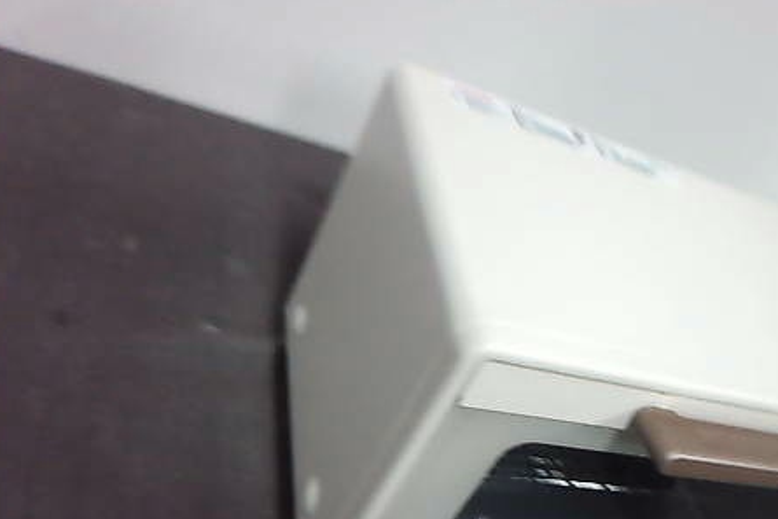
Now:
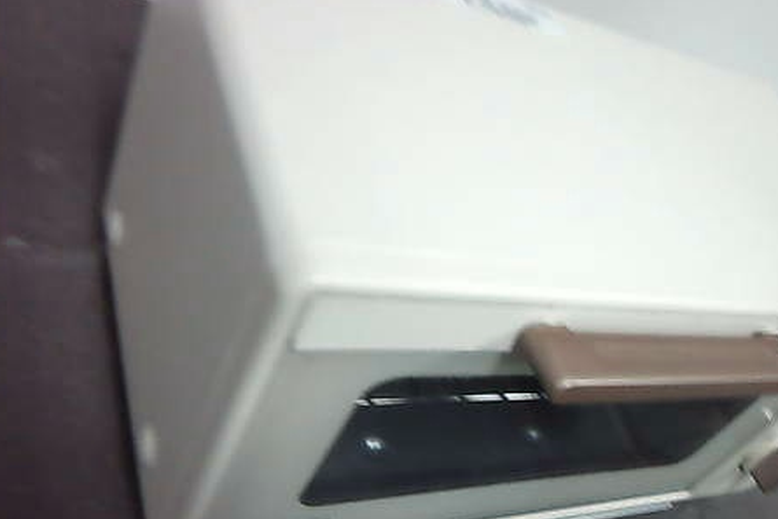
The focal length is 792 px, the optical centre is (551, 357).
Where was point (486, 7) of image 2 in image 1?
[616, 160]
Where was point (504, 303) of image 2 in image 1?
[626, 385]
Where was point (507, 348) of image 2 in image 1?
[623, 426]
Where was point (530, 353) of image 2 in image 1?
[643, 430]
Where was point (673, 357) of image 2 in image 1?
[766, 449]
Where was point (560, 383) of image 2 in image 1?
[668, 455]
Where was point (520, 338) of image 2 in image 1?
[635, 417]
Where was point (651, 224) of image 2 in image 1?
[749, 338]
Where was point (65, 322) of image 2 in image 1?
[242, 396]
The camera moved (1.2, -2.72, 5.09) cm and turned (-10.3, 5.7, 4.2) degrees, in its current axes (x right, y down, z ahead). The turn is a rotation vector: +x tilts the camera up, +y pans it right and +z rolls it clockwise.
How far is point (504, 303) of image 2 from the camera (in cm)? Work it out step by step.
Match in image 1: (626, 385)
Lens distortion: small
With the camera's turn undone = (626, 385) rotated by (10.3, -5.7, -4.2) degrees = (544, 239)
Shift in y = 239 - 303 = -64 px
Pixels from centre = 239 - 357 = -118 px
Depth = (focal length * move down - pixels from centre * move ahead) / shift = (792 * (-2.72) - (-118) * 5.09) / (-64) = (-2154.24 - (-600.62)) / (-64) = -1553.62 / (-64) = 24.3 cm
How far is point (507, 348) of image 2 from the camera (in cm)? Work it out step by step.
Match in image 1: (623, 426)
Lens distortion: small
With the camera's turn undone = (623, 426) rotated by (10.3, -5.7, -4.2) degrees = (544, 281)
Shift in y = 281 - 348 = -67 px
Pixels from centre = 281 - 357 = -76 px
Depth = (focal length * move down - pixels from centre * move ahead) / shift = (792 * (-2.72) - (-76) * 5.09) / (-67) = (-2154.24 - (-386.84)) / (-67) = -1767.4 / (-67) = 26.4 cm
